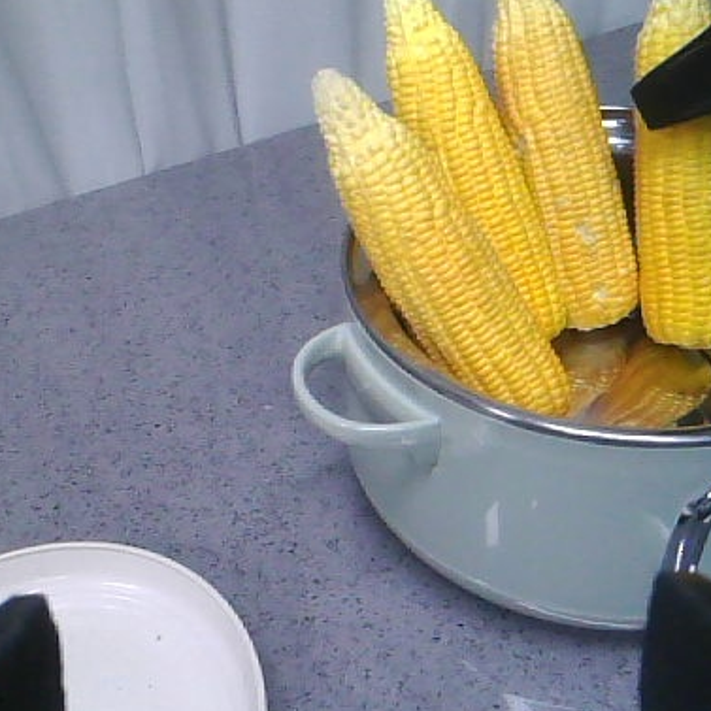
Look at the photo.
If you want to line up with the corn seen at (545, 82), is it a left or a right move? Answer in a sentence. -> To reach the corn seen at (545, 82), the hand has to go right.
How far is the corn seen at (545, 82) in front of your fingers, counting only the gripper's forward direction? Report lengths in inches. Roughly is fine. Answer in a sentence. -> The forward offset of the corn seen at (545, 82) from the gripper's fingertips along the gripper's pointing direction is 14 inches.
Vertical misalignment, gripper frame, to the corn seen at (545, 82): how much and which way? Report lengths in inches. Roughly is fine. Answer in a sentence. -> In the gripper's frame, the corn seen at (545, 82) sits relative to its pointing line, up or down, at 2 inches up.
